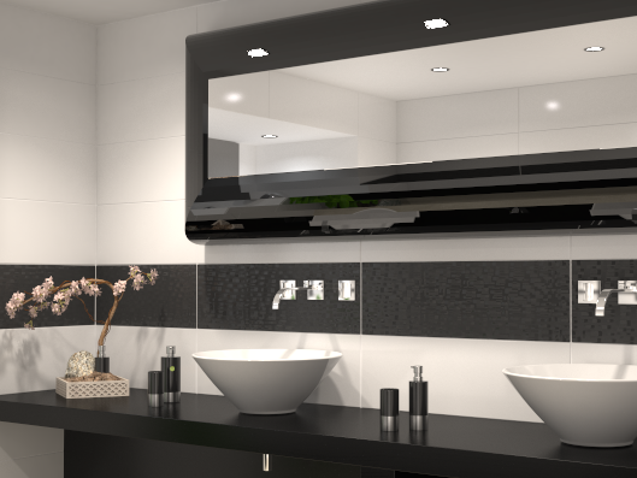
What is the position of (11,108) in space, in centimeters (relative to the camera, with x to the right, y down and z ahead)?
(-132, -56, 463)

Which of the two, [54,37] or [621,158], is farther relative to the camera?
[54,37]

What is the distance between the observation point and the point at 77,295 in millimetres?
4902

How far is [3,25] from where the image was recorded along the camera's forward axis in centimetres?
461

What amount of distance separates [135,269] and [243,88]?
1139mm

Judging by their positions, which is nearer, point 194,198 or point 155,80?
point 194,198

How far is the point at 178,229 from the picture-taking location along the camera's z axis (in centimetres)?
468

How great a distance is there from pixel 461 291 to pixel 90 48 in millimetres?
2239

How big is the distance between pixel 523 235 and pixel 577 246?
184 millimetres

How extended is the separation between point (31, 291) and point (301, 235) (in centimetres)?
135

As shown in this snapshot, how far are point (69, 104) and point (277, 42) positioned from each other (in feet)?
4.22

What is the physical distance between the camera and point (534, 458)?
2936 millimetres

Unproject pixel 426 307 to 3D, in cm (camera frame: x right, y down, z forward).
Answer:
(40, 25, 392)

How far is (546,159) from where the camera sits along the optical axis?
338 cm

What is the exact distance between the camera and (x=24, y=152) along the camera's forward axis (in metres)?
4.68

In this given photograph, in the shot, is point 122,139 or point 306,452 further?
point 122,139

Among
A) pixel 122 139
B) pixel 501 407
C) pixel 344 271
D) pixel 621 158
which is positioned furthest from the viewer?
pixel 122 139

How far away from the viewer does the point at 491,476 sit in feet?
9.87

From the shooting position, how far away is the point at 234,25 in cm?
453

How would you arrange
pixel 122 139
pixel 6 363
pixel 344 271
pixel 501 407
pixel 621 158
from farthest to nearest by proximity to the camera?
pixel 122 139
pixel 6 363
pixel 344 271
pixel 501 407
pixel 621 158

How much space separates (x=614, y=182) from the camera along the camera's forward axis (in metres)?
3.25

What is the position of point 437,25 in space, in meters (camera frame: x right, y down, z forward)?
(0.41, -0.72, 3.64)

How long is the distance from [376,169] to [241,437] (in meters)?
1.04
